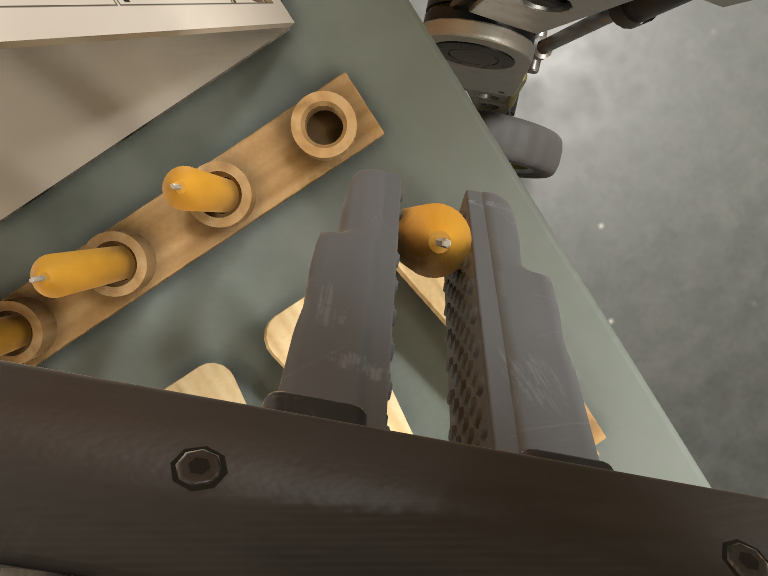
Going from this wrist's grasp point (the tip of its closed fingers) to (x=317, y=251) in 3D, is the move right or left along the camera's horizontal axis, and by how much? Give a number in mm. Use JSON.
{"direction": "left", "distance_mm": 20}

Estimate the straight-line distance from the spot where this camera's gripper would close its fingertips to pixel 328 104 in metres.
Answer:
0.136

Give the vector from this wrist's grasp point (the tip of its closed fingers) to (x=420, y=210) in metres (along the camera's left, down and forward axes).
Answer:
(0.002, 0.001, -0.025)

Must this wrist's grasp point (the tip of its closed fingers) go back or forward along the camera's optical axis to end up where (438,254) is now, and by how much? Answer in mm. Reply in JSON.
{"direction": "back", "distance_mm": 30}

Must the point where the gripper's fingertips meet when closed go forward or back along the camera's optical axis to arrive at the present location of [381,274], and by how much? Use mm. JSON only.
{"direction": "back", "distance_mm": 39}

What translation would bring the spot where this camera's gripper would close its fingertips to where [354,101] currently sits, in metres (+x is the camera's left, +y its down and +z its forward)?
(0.021, -0.062, 0.132)

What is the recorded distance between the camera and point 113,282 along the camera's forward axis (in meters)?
0.264

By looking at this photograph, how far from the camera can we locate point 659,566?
0.061m

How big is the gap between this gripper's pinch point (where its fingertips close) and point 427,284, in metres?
0.113

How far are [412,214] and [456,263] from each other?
1.2 cm

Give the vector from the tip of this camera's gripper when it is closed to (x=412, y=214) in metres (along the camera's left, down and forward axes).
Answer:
(0.004, 0.001, -0.025)

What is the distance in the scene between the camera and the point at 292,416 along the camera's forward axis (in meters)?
0.066

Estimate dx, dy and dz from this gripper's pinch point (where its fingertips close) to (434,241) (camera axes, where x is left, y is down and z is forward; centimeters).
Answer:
(0.0, 0.7, -3.1)

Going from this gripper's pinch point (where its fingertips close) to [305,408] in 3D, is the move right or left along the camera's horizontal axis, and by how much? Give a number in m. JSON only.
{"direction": "left", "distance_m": 0.018}

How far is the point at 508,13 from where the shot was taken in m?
0.514

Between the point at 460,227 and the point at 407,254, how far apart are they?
0.43 inches

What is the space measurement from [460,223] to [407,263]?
12mm

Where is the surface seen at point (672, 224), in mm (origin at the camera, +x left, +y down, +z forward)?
(-462, -102, 1097)

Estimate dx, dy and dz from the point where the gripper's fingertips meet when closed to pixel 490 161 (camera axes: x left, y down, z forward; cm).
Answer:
(-3.7, -4.0, 14.3)

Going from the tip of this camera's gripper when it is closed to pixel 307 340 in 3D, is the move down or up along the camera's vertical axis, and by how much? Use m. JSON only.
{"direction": "down", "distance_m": 0.022}
